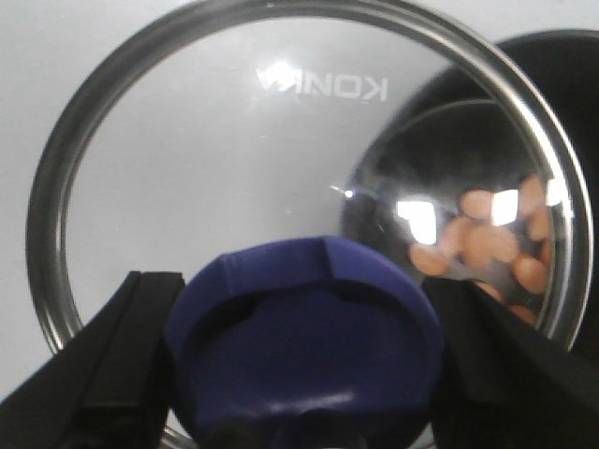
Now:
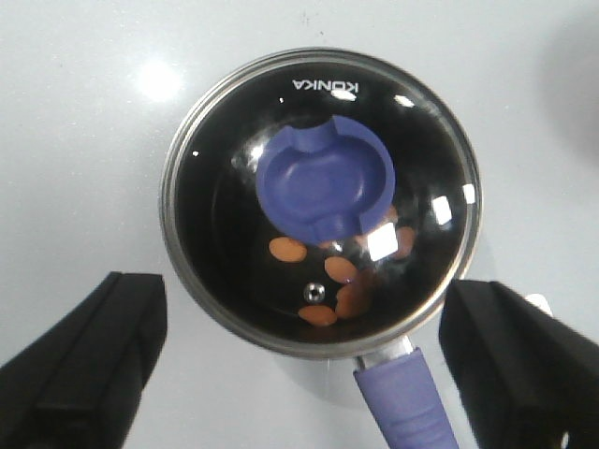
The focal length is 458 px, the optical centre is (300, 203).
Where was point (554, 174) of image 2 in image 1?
out of view
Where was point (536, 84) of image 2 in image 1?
out of view
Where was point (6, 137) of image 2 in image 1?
[110, 23]
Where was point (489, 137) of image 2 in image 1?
out of view
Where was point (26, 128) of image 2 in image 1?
[138, 19]
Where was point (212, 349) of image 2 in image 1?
hidden
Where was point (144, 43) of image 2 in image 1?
out of view
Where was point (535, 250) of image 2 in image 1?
out of view
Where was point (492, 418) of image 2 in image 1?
on the gripper
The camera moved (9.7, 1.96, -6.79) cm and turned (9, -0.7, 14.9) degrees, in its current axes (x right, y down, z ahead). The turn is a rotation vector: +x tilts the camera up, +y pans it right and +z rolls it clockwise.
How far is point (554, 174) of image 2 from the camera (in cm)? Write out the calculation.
Match in image 1: out of view, so can't triangulate
Estimated depth ≈ 33.8 cm
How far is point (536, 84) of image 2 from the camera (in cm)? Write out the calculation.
Match in image 1: out of view, so can't triangulate
Estimated depth ≈ 34.8 cm
